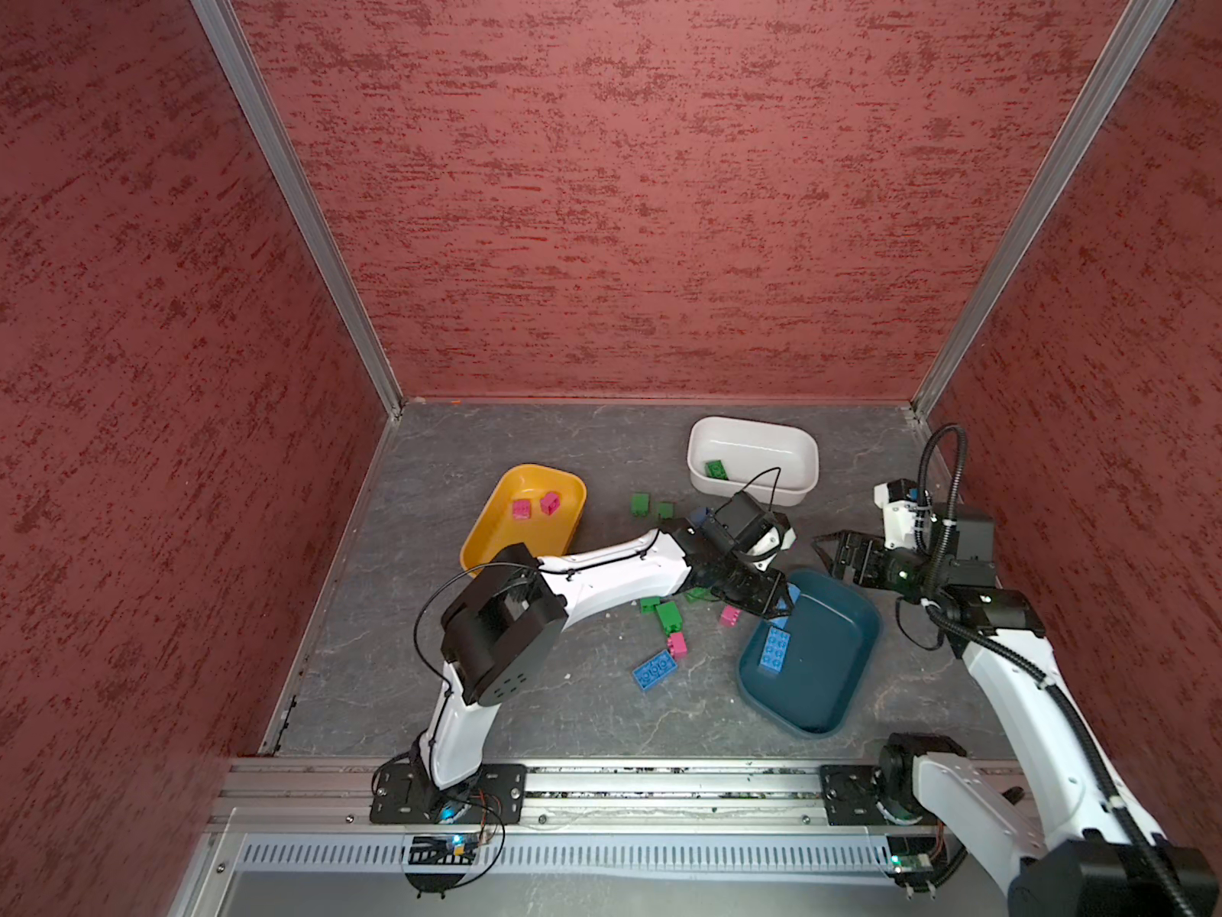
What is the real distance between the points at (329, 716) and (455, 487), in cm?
43.6
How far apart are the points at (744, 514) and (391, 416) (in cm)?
93.4
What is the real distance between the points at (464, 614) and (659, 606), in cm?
44.6
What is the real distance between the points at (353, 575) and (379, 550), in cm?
5.8
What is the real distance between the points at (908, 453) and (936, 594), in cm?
65.8
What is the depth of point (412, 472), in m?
1.12
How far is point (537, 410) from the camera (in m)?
1.24
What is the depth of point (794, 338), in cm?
115.0
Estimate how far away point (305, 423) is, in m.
0.95
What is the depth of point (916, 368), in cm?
122.2
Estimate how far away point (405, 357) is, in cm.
119.2
